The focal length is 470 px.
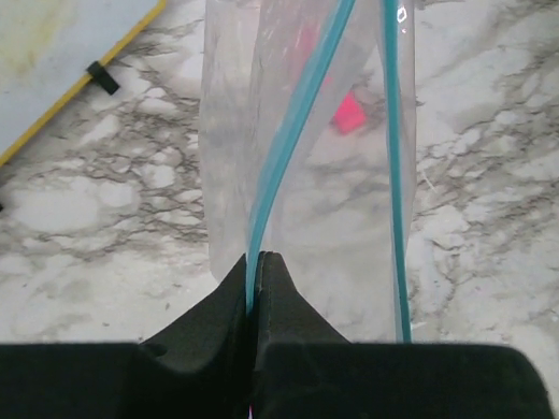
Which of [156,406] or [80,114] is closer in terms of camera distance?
[156,406]

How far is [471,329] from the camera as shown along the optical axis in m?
0.42

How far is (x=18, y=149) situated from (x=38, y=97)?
61 mm

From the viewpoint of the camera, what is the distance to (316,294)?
41.7cm

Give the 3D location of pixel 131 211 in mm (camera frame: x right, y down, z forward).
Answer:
(-134, 1, 422)

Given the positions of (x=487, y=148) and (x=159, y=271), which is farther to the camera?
(x=487, y=148)

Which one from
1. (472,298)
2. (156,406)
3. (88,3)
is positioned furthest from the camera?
(472,298)

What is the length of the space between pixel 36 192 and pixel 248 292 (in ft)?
1.25

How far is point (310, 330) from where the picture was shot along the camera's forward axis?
84mm

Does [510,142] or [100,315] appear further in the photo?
[510,142]

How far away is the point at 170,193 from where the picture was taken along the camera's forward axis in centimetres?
42.5

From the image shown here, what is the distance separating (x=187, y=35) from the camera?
1.474 feet

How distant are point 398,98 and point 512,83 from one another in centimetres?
11.6

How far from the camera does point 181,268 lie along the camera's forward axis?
16.38 inches

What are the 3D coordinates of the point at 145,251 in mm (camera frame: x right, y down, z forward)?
(-120, 38, 417)

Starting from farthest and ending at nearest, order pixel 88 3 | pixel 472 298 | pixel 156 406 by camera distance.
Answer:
pixel 472 298 → pixel 88 3 → pixel 156 406

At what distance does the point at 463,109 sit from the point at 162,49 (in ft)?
0.97

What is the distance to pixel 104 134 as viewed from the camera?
0.43m

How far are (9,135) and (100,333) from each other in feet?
0.61

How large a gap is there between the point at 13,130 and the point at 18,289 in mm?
138

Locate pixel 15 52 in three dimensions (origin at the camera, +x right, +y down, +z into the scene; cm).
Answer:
(-21.5, -12.8, 37.5)

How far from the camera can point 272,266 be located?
5.01 inches

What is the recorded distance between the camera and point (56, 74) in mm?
396
